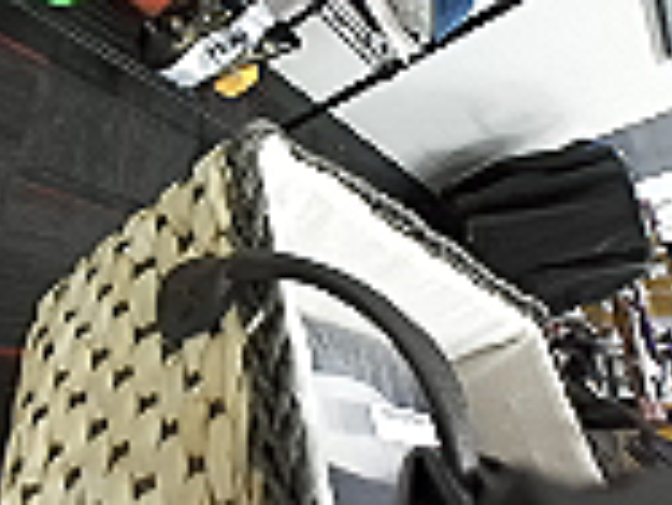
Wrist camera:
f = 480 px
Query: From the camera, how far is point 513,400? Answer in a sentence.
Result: The camera is separated from point 513,400 by 0.45 m.
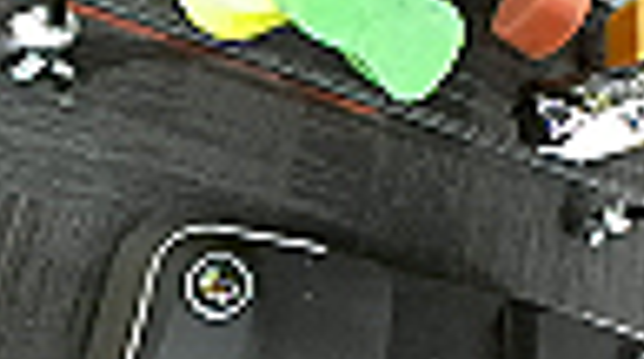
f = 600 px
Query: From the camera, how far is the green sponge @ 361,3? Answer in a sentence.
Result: The camera is separated from the green sponge @ 361,3 by 0.58 m.
